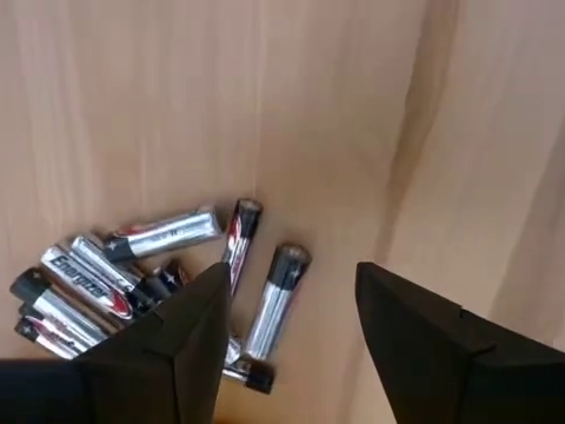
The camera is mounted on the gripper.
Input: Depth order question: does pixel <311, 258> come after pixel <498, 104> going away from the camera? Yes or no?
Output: yes
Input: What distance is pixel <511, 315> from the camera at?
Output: From the lens, pixel <511, 315> is about 0.138 metres away.
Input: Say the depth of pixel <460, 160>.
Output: The range from the camera to pixel <460, 160> is 0.122 metres.
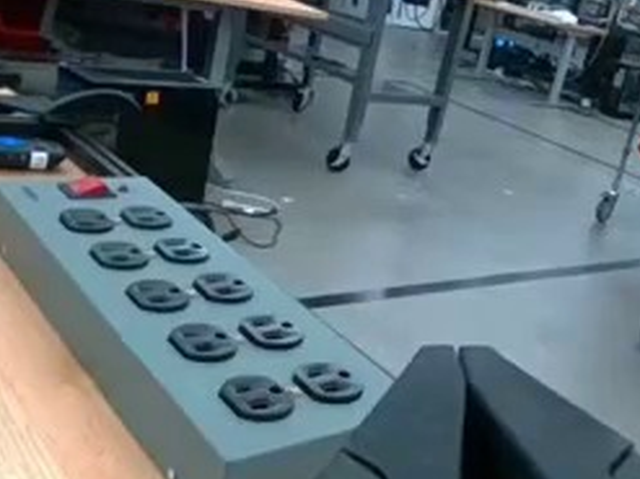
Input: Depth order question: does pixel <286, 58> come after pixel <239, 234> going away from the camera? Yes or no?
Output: yes
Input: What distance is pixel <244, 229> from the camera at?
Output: From the lens, pixel <244, 229> is about 2.909 metres away.
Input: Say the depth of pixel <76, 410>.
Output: The range from the camera to pixel <76, 410> is 0.406 metres.
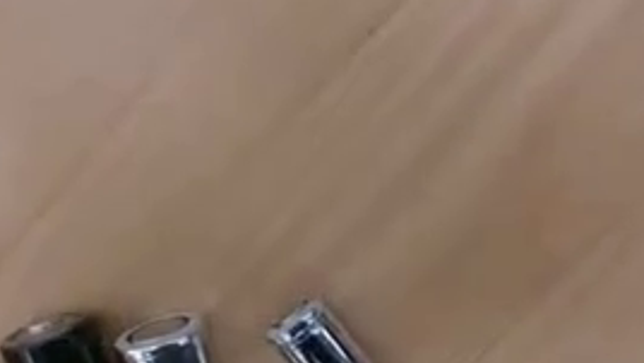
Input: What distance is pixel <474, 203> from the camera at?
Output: From the lens, pixel <474, 203> is about 0.116 metres away.
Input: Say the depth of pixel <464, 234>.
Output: The range from the camera to pixel <464, 234> is 0.117 metres.
